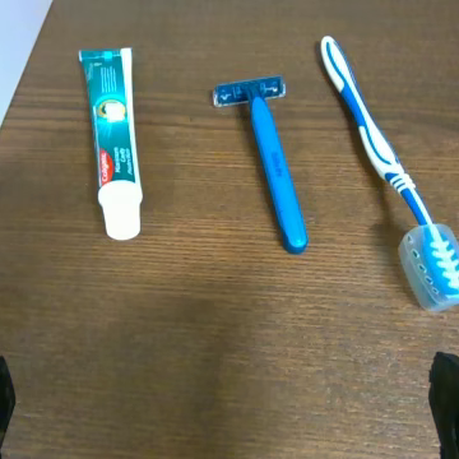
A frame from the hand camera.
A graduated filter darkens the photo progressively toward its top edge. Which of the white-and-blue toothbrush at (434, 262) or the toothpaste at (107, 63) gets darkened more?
the toothpaste
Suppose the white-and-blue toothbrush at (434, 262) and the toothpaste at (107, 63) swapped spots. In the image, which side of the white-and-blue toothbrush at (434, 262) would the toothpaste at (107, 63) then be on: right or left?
right
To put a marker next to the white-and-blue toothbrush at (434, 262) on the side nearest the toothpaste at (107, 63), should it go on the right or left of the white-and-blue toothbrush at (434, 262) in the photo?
left
